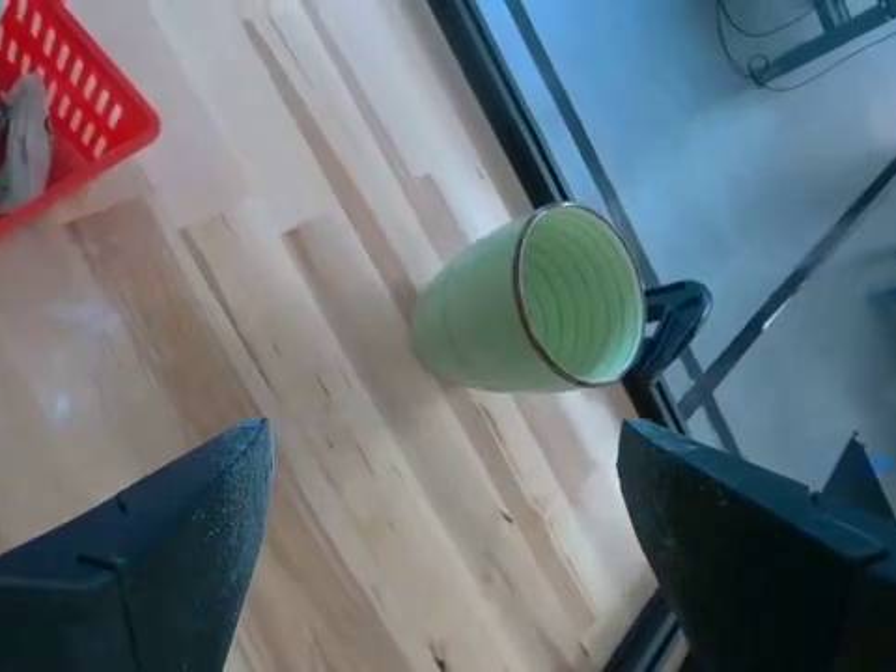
To push the green cup away from the gripper, which side of it should your hand go on, right or left, as seen from the camera? Format: JSON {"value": "left"}
Should a person facing the camera turn left to look at the red basket near (x=40, y=43)? Format: JSON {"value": "no"}
Suppose someone pokes the red basket near (x=40, y=43) so it slides right in the picture; does it go away from the centre or toward the centre of the frame? Format: JSON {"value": "toward the centre"}
Sideways bump of the green cup with the gripper: trailing edge is right or left, camera view? Format: JSON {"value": "left"}
